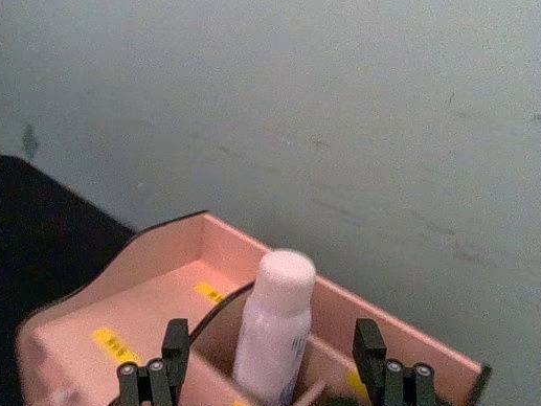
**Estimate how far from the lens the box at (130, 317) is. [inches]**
~13.4in

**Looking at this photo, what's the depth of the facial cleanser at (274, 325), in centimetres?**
~24.5cm

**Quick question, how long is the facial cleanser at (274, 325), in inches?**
~4.0in

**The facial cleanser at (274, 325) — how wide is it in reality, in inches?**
~1.7in

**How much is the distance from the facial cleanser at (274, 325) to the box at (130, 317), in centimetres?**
~15.0cm

